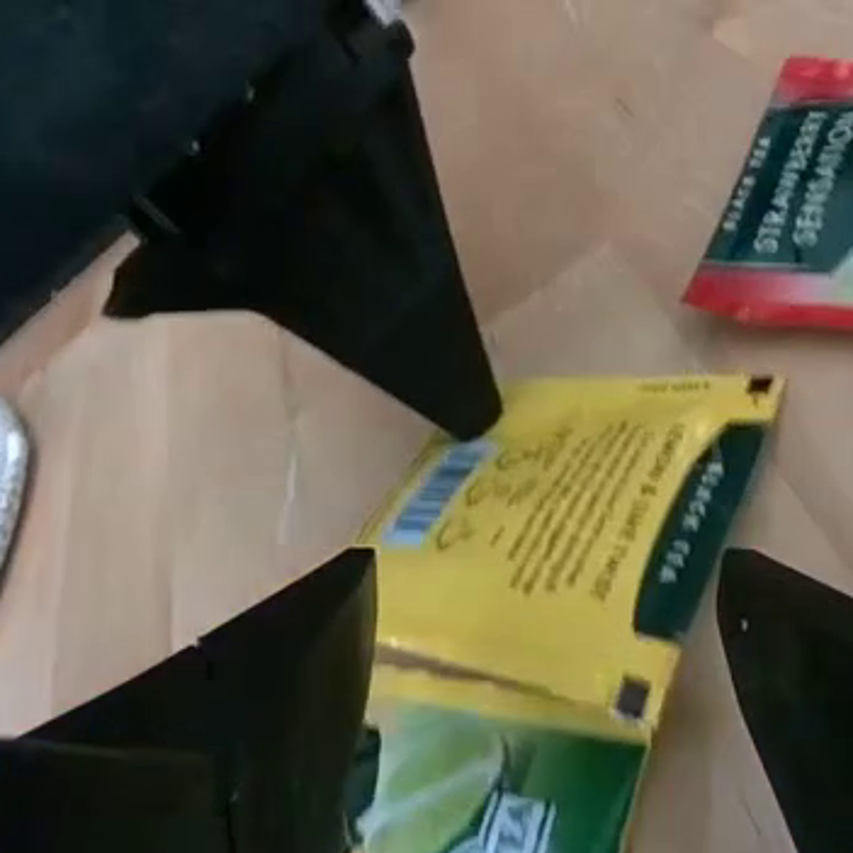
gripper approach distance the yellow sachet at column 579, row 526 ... 2.7 cm
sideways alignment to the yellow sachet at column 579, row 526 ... Right by 0.6 cm
